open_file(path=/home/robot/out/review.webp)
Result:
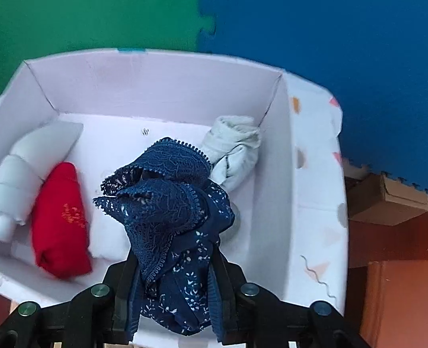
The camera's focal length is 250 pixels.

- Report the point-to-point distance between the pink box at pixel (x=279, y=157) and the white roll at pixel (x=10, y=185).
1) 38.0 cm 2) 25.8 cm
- 2
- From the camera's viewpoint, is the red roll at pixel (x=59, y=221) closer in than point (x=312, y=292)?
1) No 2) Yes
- 2
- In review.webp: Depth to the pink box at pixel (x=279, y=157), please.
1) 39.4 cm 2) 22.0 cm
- 2
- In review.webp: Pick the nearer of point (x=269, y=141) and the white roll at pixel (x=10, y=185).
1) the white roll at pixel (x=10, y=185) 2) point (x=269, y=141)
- 1
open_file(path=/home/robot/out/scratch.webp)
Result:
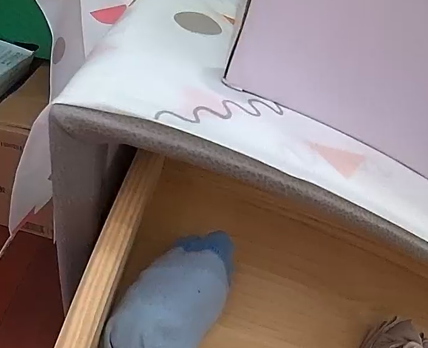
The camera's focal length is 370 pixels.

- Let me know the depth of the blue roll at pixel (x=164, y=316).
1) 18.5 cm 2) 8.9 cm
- 1
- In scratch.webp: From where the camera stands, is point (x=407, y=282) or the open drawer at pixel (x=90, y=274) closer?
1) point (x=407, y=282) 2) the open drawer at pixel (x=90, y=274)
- 2
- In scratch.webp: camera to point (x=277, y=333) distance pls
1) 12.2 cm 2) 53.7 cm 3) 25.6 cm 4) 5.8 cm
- 3
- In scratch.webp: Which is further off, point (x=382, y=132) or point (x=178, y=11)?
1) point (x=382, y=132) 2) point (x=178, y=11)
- 2
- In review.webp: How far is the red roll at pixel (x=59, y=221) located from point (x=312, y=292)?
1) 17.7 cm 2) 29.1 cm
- 2
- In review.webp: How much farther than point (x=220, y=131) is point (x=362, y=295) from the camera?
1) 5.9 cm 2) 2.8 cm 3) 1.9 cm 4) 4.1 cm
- 1
